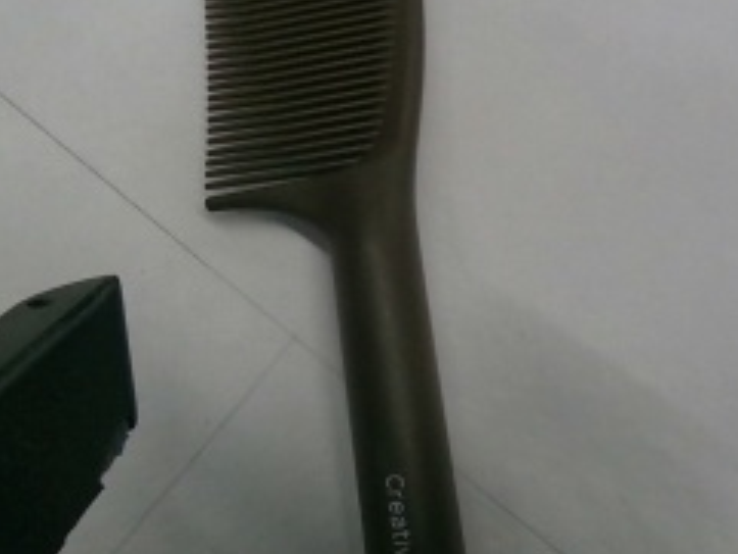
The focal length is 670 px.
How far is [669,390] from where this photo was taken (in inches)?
5.57

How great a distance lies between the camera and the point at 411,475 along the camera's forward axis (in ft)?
0.430

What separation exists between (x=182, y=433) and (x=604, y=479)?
91mm

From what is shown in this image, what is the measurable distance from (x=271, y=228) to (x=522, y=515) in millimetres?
83

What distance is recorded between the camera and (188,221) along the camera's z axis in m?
0.155

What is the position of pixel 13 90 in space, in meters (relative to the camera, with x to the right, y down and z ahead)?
(-0.086, -0.045, 0.164)

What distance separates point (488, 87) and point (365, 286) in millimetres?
57

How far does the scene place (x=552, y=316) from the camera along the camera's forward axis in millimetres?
146

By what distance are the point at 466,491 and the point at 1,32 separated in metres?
0.156

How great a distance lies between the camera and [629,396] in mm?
142

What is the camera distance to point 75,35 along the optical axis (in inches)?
6.50

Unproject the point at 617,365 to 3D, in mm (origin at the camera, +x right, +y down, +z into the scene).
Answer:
(54, 19, 143)

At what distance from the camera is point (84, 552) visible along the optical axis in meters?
0.144

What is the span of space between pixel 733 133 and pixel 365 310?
0.311 feet

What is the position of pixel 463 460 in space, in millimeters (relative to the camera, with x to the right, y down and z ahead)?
(20, 39, 142)

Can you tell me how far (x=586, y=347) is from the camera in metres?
0.144

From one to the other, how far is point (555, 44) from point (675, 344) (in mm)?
75

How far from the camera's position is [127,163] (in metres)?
0.158
